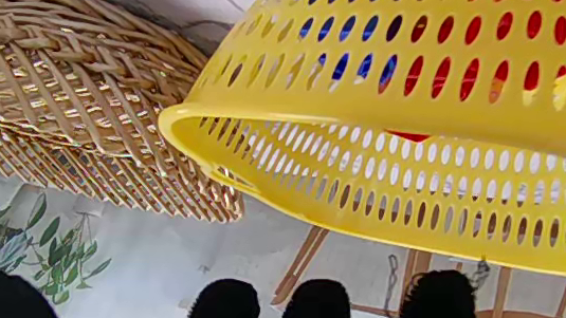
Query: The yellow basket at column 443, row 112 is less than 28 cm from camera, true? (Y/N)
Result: Y
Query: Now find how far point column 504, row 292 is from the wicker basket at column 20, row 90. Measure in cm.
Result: 56.7 cm
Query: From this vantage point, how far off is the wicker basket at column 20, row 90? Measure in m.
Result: 0.250 m
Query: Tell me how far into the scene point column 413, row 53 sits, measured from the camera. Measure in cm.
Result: 15.3 cm
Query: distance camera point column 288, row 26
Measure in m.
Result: 0.181 m
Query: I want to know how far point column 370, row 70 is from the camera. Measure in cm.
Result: 15.5 cm
